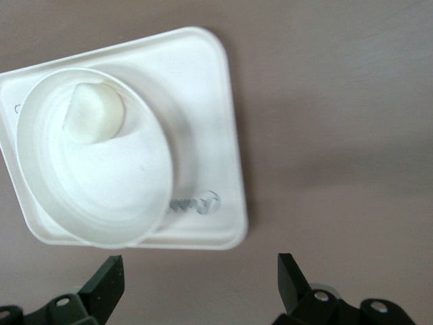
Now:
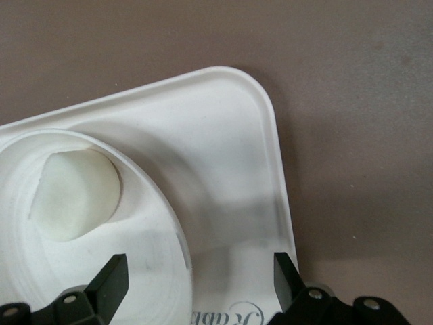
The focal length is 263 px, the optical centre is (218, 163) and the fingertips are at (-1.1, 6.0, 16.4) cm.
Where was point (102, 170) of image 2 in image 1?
[112, 98]
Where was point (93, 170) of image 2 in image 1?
[106, 96]
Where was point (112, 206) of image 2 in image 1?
[118, 124]
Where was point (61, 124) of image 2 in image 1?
[82, 65]
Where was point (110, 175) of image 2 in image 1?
[117, 102]
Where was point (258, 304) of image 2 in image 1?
[217, 192]
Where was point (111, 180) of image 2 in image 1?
[118, 106]
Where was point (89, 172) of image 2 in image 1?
[104, 98]
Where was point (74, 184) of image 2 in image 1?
[95, 104]
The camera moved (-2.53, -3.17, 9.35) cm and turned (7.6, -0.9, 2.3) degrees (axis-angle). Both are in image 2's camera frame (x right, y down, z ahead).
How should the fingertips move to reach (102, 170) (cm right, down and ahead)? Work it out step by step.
Match in image 1: (112, 98)
Lens distortion: small
Corrected for the turn = (112, 98) rotated by (-7.6, 0.9, -2.3) degrees = (117, 138)
Parallax in y = 138 - 170 = -32 px
Pixels from centre = 138 - 163 = -25 px
Depth = (focal length × move down - pixels from centre × move ahead) / parallax = (263 × (-3.17) - (-25) × 9.35) / (-32) = (-833.71 - (-233.75)) / (-32) = -599.96 / (-32) = 18.7 cm
Right of the camera = (x - centre x) × depth / focal length = (102 - 218) × 18.7 / 263 = -8.2 cm
Down from the camera = (y - centre y) × depth / focal length = (170 - 163) × 18.7 / 263 = 0.5 cm
From the fingertips = (right, down, depth) - fingertips = (-8.2, 0.5, 18.7) - (-1.1, 6.0, 16.4) = (-7.1, -5.5, 2.3) cm
Between the fingers? no
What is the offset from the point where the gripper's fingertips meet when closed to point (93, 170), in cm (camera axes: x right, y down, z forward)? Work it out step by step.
Match in image 1: (106, 96)
Lens distortion: small
Corrected for the turn = (106, 96) rotated by (-7.6, 0.9, -2.3) degrees = (112, 137)
Parallax in y = 137 - 170 = -33 px
Pixels from centre = 137 - 163 = -26 px
Depth = (focal length × move down - pixels from centre × move ahead) / parallax = (263 × (-3.17) - (-26) × 9.35) / (-33) = (-833.71 - (-243.1)) / (-33) = -590.61 / (-33) = 17.9 cm
Right of the camera = (x - centre x) × depth / focal length = (93 - 218) × 17.9 / 263 = -8.5 cm
Down from the camera = (y - centre y) × depth / focal length = (170 - 163) × 17.9 / 263 = 0.5 cm
From the fingertips = (right, down, depth) - fingertips = (-8.5, 0.5, 17.9) - (-1.1, 6.0, 16.4) = (-7.4, -5.5, 1.5) cm
Between the fingers? no
